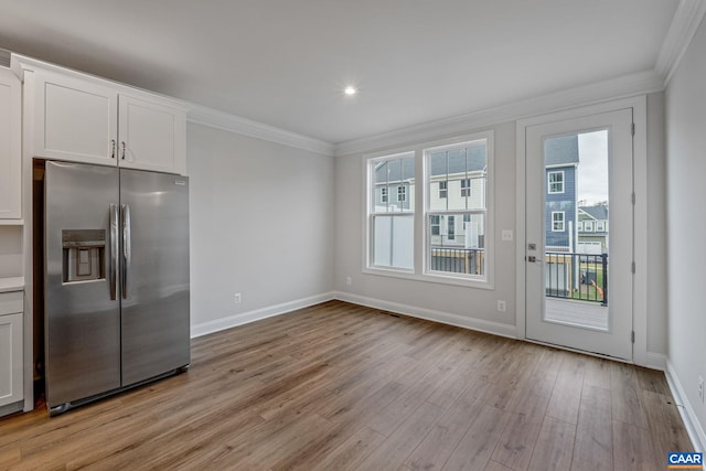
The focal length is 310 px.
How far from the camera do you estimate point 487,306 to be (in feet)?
12.6

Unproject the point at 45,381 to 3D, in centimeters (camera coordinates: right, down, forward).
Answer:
(-214, 101, 218)

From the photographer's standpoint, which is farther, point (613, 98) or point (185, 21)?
point (613, 98)

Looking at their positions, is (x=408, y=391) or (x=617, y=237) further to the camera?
(x=617, y=237)

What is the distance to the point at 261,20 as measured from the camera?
212cm

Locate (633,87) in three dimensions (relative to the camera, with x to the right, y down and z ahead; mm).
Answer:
(2620, -1379, 2922)

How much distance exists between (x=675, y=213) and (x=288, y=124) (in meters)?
4.09

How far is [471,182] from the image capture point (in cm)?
410

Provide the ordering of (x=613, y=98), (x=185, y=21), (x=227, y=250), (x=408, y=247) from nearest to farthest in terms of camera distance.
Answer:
(x=185, y=21) → (x=613, y=98) → (x=227, y=250) → (x=408, y=247)

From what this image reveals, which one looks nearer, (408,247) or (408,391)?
(408,391)

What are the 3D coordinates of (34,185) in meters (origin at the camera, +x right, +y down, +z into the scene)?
(-2.49, -0.39, 2.45)

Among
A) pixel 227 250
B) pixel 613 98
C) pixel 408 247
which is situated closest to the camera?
pixel 613 98

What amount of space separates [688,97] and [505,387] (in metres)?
2.47

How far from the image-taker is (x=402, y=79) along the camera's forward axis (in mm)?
2988

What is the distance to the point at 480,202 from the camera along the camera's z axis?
4027 millimetres

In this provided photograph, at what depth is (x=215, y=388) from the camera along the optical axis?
2.57 m

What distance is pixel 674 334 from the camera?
8.39ft

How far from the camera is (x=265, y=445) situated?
1.91 metres

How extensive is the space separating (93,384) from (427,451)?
2441 millimetres

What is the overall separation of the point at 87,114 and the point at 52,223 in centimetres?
87

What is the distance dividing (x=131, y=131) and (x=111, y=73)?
30.3 inches

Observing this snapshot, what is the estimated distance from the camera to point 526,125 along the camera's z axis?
11.5 feet

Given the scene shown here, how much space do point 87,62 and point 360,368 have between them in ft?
11.7
